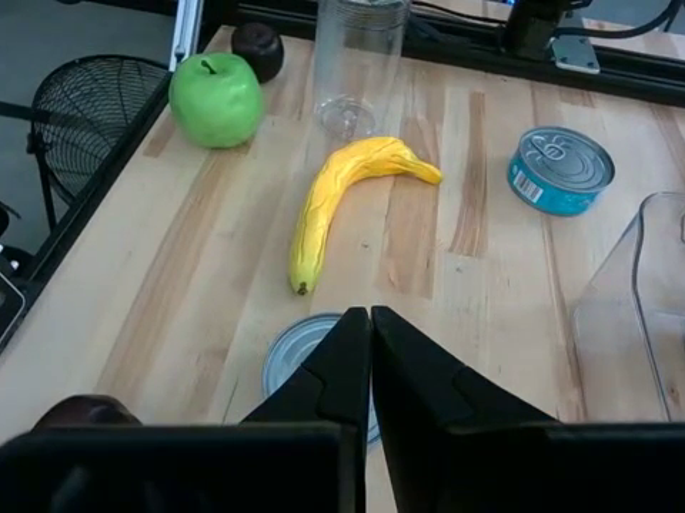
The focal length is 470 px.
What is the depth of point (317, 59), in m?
0.409
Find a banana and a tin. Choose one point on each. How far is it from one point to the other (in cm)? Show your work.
Banana: pixel (373, 157), depth ≈ 39.5 cm
Tin: pixel (560, 170), depth ≈ 40.2 cm
Offset across the image ≈ 16.4 cm
Depth offset = 40.2 - 39.5 = 0.7 cm
Straight-line distance = √(offset across the image² + depth offset²) = √(16.4² + 0.7²) = 16.4 cm
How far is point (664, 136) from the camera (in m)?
0.498
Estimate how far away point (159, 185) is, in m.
0.391
